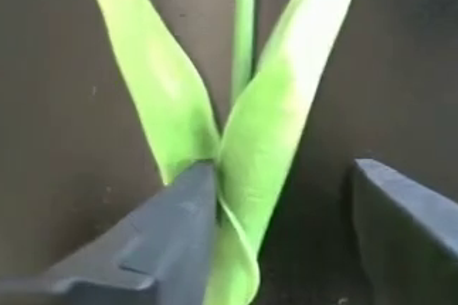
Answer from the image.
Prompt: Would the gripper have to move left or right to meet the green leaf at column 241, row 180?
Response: To reach the green leaf at column 241, row 180, the hand has to go left.

